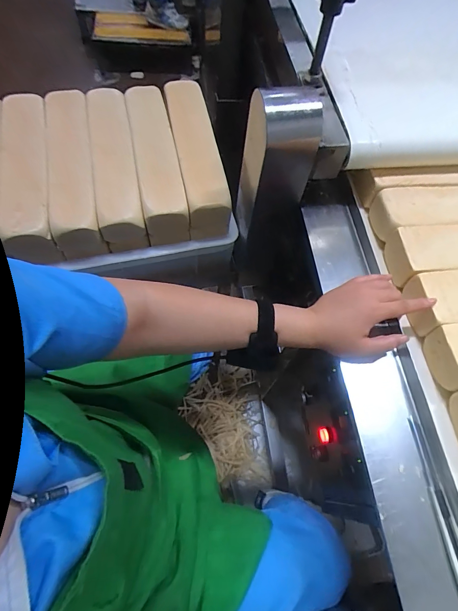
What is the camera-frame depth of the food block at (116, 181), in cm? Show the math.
Opposite edges: (100, 89), (126, 250)
True span across the view ≈ 27.7 cm
Span in pixels = √((126 − 100)² + (250 − 89)²) = 163 px
Focal length ≈ 350 px
Distance from the camera = focal length × true span ÷ span in pixels = 350 × 27.7 ÷ 163 = 59.5 cm
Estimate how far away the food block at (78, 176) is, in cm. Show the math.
Opposite edges: (56, 91), (81, 258)
True span across the view ≈ 27.7 cm
Span in pixels = √((81 − 56)² + (258 − 91)²) = 169 px
Distance from the camera = focal length × true span ÷ span in pixels = 350 × 27.7 ÷ 169 = 57.4 cm
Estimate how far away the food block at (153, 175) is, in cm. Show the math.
Opposite edges: (145, 85), (172, 244)
True span across the view ≈ 28.0 cm
Span in pixels = √((172 − 145)² + (244 − 85)²) = 161 px
Distance from the camera = focal length × true span ÷ span in pixels = 350 × 28.0 ÷ 161 = 60.9 cm
